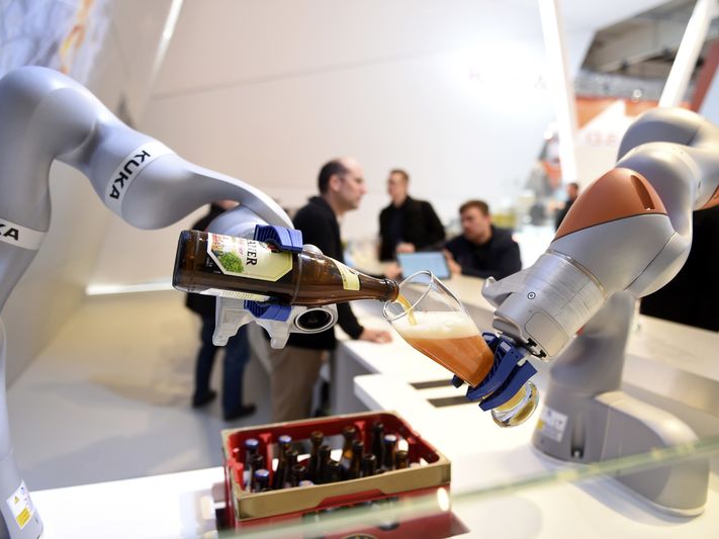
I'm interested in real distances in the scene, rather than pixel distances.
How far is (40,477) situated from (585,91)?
13009 mm

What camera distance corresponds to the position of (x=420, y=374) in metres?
1.71

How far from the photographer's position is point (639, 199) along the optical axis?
0.76 metres

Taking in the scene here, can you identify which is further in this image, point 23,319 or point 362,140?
point 362,140

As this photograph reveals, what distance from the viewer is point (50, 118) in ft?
2.39

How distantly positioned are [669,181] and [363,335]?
1.37 metres

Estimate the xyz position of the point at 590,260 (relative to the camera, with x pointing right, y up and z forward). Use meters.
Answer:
(0.34, 0.01, 0.75)

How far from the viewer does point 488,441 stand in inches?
49.6

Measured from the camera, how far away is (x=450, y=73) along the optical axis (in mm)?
5406

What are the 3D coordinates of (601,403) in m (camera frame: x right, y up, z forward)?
(0.53, -0.29, 1.11)

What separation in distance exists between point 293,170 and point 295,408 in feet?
11.4

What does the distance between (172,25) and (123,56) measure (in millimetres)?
1154

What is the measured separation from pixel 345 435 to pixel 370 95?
16.0 ft

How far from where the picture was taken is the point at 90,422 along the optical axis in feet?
8.84

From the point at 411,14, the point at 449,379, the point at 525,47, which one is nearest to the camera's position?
the point at 449,379

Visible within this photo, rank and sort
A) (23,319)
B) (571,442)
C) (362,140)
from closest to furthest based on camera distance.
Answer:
(571,442), (23,319), (362,140)

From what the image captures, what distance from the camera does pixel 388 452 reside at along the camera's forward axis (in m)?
0.97

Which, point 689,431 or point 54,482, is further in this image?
point 54,482

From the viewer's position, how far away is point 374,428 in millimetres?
1031

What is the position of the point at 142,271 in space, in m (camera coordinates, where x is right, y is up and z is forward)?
(-2.17, -0.02, 5.15)

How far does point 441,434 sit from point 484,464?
151 mm

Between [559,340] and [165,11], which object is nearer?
[559,340]

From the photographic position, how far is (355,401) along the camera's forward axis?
84.1 inches
